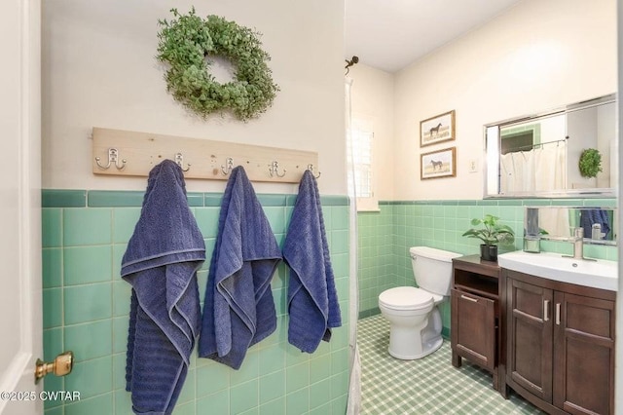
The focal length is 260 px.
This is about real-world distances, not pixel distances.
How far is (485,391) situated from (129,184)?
2.30 metres

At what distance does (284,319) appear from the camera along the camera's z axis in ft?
3.50

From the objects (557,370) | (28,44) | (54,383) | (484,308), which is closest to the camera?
(28,44)

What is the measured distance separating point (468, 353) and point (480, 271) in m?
0.58

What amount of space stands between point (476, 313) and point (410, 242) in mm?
1003

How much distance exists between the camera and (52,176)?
2.32 feet

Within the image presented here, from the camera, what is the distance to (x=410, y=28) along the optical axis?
2.14 metres

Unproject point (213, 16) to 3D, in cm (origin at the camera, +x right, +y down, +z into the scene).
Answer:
(-32, -63, 85)

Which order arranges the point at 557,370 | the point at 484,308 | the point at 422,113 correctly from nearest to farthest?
the point at 557,370, the point at 484,308, the point at 422,113

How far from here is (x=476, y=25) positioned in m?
2.10

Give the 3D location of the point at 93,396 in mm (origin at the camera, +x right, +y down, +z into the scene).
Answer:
(-634, 552, 755)

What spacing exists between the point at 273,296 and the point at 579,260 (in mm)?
1822

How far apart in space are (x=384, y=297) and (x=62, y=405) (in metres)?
1.88

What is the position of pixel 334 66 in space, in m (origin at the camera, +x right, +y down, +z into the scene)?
(0.10, -0.64, 1.18)

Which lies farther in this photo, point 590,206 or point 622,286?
point 590,206

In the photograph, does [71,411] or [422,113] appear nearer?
[71,411]

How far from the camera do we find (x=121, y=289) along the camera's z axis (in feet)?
2.57

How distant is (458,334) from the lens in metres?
1.89

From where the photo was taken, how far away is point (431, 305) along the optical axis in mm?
2010

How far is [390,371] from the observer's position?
191 cm

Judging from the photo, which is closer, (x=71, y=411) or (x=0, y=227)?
(x=0, y=227)

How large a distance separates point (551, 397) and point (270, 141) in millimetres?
1939

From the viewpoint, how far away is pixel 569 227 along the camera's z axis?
1650 mm
